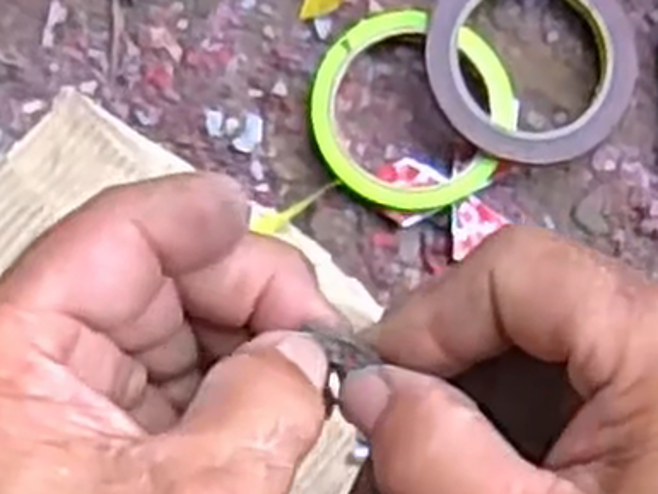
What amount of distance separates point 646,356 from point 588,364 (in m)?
0.01

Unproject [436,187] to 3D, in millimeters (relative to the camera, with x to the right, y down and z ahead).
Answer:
(53, -30, 632)

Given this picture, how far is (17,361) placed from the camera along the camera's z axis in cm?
22.9

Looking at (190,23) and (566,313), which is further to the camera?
(190,23)

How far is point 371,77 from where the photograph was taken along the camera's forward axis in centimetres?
65.0

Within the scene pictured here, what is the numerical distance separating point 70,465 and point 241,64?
1.456 feet

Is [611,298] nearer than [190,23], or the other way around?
[611,298]

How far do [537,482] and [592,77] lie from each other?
1.468ft

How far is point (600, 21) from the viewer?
633mm

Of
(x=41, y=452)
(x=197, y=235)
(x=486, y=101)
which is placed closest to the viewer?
(x=41, y=452)

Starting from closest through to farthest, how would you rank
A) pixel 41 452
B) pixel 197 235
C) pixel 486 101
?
pixel 41 452 < pixel 197 235 < pixel 486 101

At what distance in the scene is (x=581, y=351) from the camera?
0.759ft

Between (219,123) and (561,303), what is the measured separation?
16.96 inches

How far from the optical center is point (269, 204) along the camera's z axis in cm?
63.9

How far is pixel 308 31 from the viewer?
64.8 cm

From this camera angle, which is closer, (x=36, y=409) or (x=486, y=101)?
(x=36, y=409)

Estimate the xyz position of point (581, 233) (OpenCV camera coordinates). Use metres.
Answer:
(0.129, -0.007, 0.647)

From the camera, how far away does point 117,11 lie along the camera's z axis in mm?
645

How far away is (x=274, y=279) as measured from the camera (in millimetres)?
265

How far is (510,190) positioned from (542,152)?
0.04m

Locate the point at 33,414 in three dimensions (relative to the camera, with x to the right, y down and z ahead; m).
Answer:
(-0.051, 0.029, 0.227)

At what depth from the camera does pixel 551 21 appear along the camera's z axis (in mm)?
650

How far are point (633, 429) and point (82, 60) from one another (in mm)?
468
